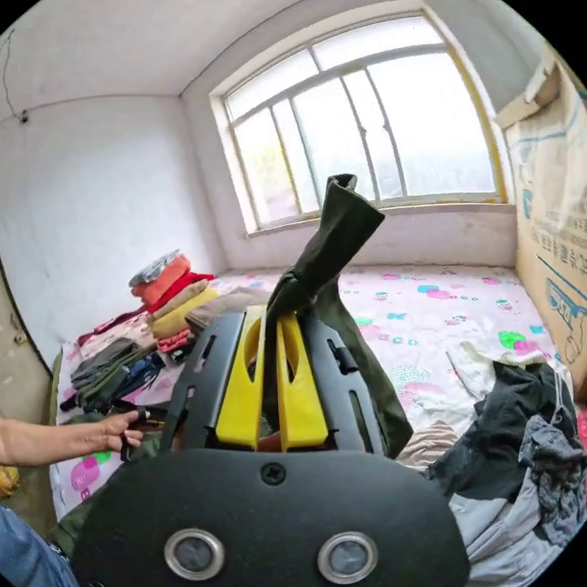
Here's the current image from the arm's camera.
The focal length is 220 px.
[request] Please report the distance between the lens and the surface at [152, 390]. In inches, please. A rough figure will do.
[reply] 33
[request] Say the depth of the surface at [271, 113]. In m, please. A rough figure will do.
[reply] 2.17
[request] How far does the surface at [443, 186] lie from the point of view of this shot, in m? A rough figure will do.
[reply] 1.64
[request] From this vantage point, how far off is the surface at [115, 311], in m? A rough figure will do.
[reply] 2.02
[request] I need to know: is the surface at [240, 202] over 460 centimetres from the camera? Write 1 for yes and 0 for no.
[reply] 0
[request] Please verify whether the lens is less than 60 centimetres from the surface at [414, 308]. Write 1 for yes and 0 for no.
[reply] 0
